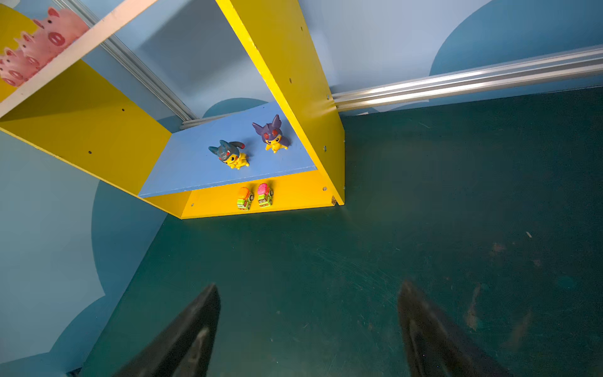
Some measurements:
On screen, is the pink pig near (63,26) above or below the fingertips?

above

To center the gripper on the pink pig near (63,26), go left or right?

left

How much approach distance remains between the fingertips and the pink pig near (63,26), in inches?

about 10.1in

